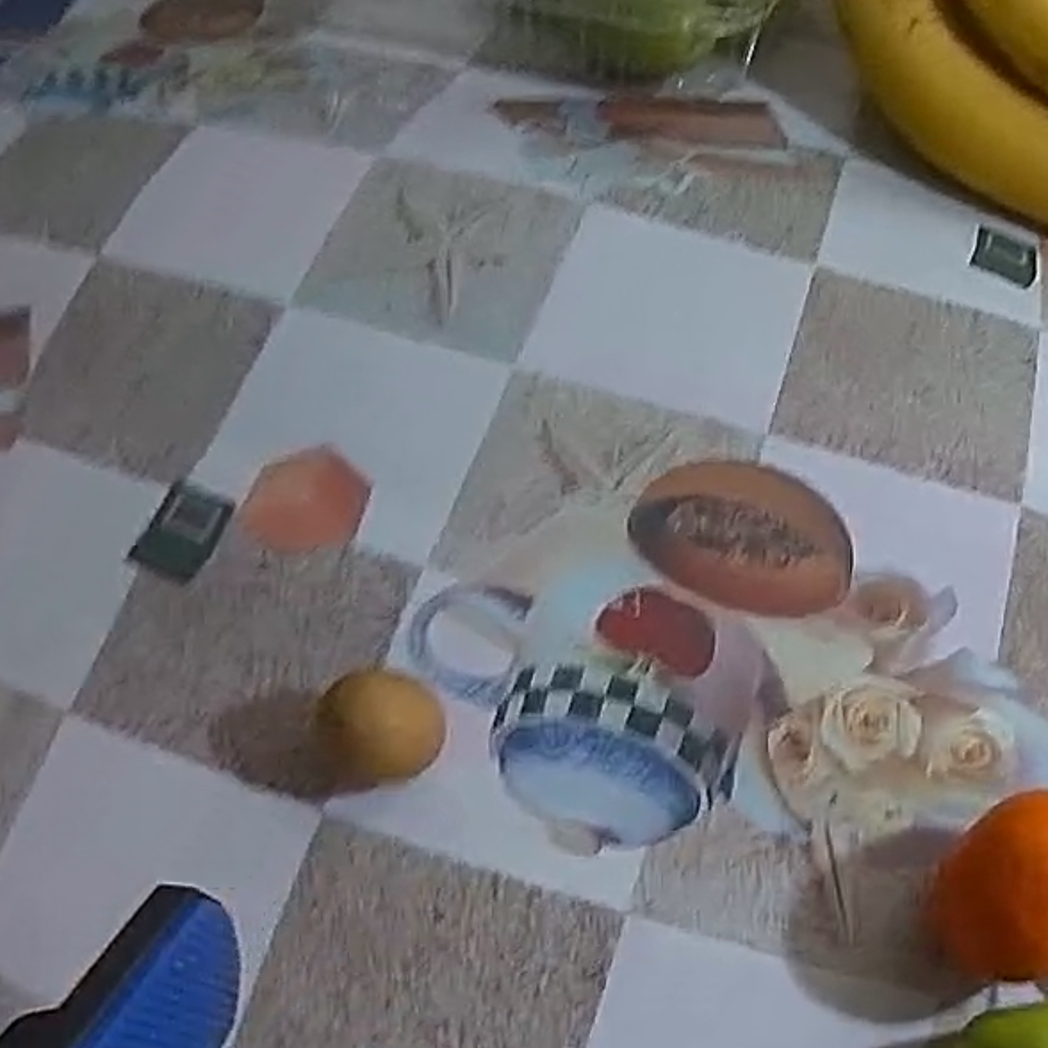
The small yellow fruit near (380, 722) — depth?
(A) 0.627 m
(B) 0.208 m
(C) 0.120 m
(D) 0.361 m
Answer: B
Looking at the picture, what's the actual width of the small yellow fruit near (380, 722)?
(A) 0.093 m
(B) 0.176 m
(C) 0.026 m
(D) 0.049 m
Answer: C
